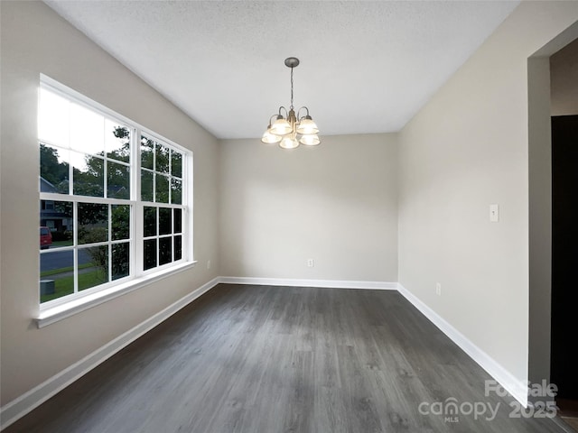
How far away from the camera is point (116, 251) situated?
93.2 inches

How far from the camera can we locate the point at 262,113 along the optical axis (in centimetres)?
333

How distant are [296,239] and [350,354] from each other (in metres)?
2.32

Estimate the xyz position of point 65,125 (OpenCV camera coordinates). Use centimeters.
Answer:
(-173, -70, 189)

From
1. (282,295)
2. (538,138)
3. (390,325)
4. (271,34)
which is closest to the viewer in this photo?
(538,138)

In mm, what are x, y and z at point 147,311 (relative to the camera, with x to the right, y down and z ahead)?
(-1506, 1015, 2596)

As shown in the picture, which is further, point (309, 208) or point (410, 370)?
point (309, 208)

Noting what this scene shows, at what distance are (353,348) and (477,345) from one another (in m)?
1.02

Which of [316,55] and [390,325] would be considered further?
[390,325]

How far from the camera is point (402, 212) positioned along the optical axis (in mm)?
3889

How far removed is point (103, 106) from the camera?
210 centimetres

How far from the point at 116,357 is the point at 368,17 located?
3.34 metres

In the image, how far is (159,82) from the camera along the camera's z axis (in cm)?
257

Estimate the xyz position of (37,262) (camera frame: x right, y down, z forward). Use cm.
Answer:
(-164, 30, 159)

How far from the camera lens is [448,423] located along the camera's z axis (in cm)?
145

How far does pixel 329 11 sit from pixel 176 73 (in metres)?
1.57

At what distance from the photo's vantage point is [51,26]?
66.4 inches

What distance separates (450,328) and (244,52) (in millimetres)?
3270

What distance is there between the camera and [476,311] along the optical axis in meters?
2.07

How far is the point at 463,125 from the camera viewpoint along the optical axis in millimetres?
2225

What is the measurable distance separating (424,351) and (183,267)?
2.89 metres

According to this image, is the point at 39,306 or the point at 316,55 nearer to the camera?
the point at 39,306

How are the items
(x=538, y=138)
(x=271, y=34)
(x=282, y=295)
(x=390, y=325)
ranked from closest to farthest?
(x=538, y=138)
(x=271, y=34)
(x=390, y=325)
(x=282, y=295)
